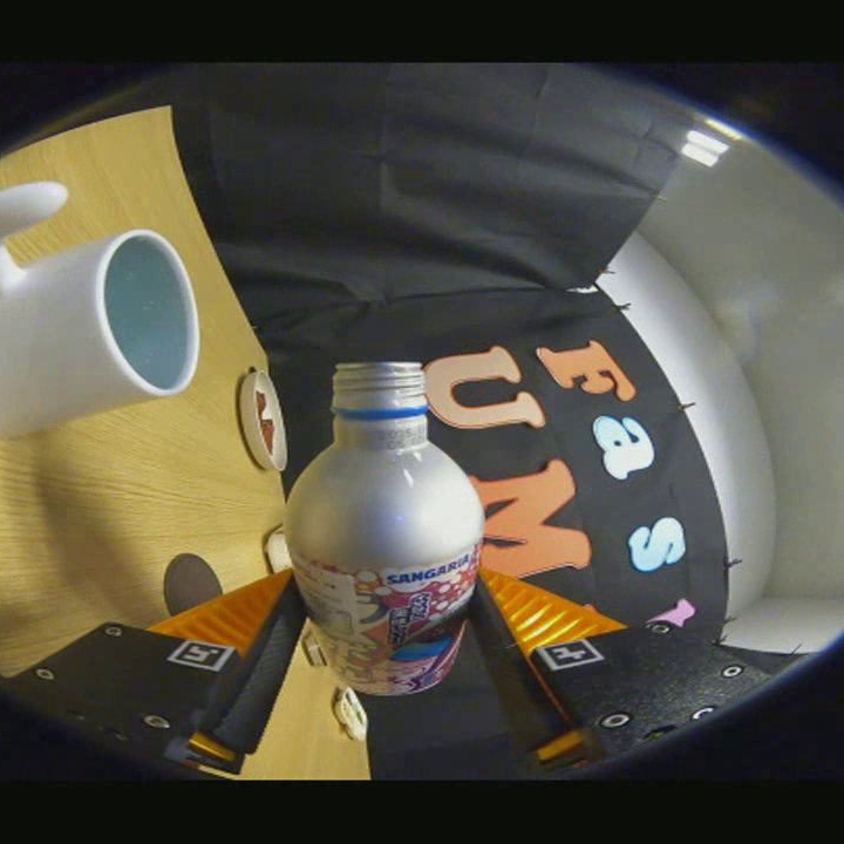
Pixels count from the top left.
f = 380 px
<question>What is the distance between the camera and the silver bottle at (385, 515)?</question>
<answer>9.9 centimetres</answer>
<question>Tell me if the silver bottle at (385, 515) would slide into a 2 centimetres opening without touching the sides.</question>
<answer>No</answer>
